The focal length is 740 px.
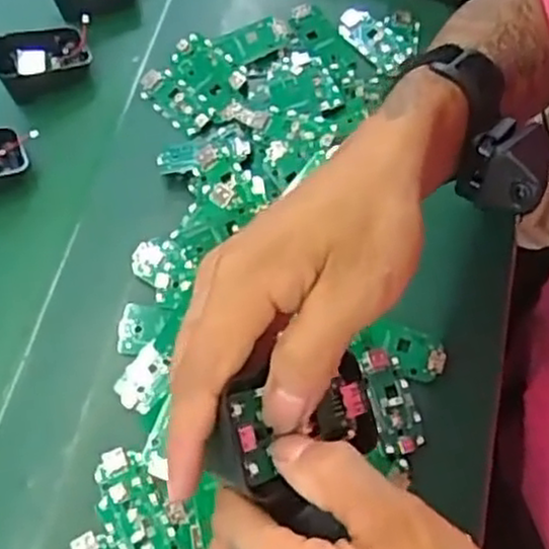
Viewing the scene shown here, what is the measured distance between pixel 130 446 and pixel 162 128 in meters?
0.230

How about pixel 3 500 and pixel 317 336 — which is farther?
pixel 3 500

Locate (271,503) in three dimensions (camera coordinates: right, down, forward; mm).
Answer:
(-1, 79, 260)

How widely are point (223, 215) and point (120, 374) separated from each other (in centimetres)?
12.0

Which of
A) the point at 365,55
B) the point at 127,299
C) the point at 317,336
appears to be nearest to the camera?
the point at 317,336

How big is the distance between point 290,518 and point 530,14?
0.298 m

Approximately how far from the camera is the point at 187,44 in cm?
56.9

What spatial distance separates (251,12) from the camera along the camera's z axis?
0.605 meters

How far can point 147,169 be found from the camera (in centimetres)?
53.5

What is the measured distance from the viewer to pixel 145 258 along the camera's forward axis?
1.621 feet

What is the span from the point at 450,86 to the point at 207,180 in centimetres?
21.6

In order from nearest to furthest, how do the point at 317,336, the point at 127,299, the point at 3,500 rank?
the point at 317,336 < the point at 3,500 < the point at 127,299

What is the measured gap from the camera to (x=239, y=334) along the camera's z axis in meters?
0.260

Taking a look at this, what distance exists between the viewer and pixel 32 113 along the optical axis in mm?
571

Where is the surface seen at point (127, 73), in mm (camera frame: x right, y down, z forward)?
(-116, -158, 584)

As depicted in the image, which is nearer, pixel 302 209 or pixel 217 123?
pixel 302 209

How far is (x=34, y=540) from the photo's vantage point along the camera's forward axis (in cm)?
43.8

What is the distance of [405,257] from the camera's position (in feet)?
0.886

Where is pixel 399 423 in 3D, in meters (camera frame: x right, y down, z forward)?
(0.077, 0.091, 0.451)

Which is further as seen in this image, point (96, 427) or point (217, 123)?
point (217, 123)

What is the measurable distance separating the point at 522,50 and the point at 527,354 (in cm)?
24.6

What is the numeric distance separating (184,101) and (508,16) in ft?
0.818

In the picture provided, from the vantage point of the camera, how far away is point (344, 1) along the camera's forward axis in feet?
1.910
